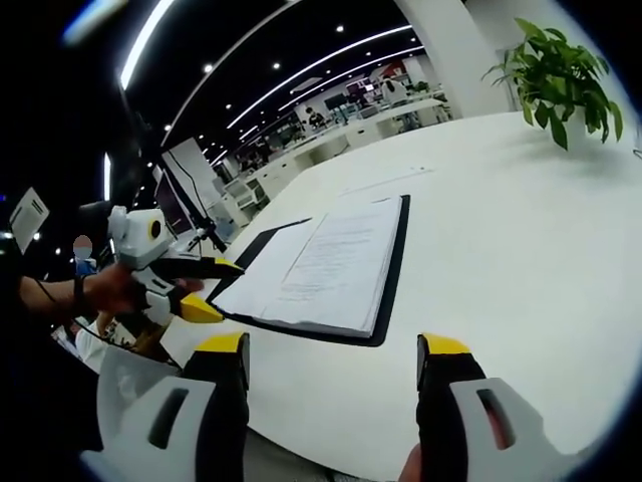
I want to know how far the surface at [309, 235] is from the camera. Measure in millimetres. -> about 468 mm
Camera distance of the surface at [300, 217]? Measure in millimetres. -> about 611 mm
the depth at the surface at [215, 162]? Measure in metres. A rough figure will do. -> about 4.70 m
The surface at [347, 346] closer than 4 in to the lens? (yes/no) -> no
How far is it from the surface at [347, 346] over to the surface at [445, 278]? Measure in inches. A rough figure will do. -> about 6 in
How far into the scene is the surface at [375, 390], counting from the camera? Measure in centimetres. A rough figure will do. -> about 16 cm
